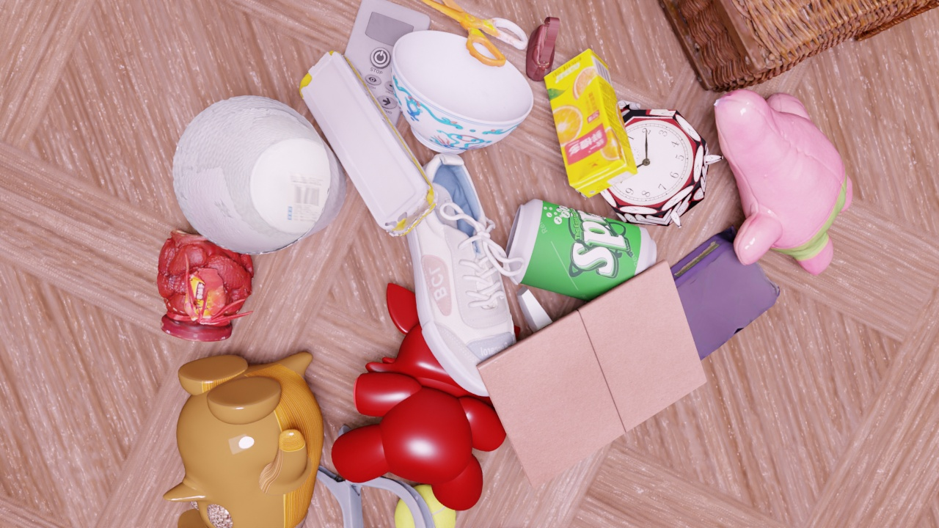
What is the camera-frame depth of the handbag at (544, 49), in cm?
65.6
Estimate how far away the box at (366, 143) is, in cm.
65.1
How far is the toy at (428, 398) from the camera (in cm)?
67.6
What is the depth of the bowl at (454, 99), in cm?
67.1
